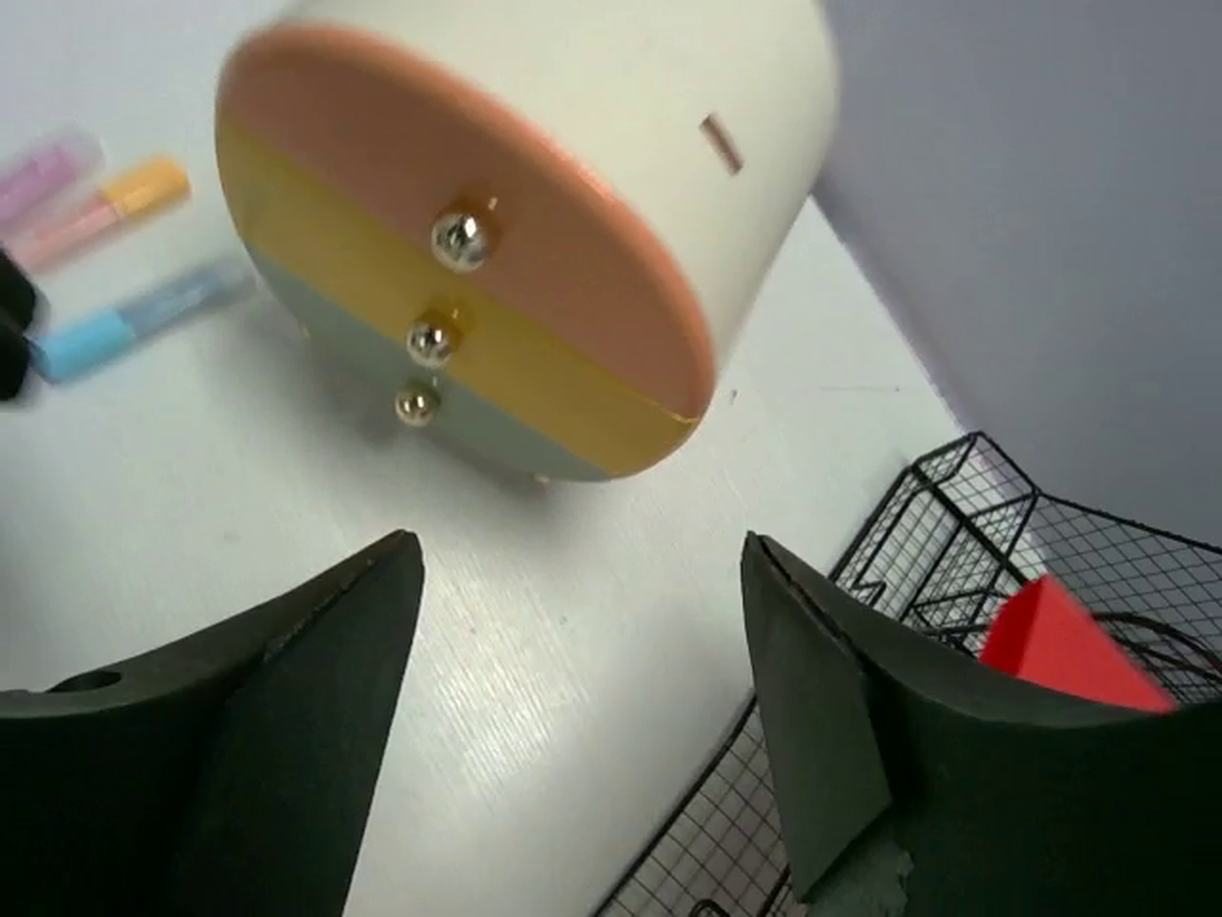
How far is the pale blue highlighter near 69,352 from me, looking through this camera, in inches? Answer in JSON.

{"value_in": 15.1}

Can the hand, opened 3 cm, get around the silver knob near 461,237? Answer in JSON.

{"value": true}

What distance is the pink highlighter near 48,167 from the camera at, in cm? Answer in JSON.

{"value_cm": 41.2}

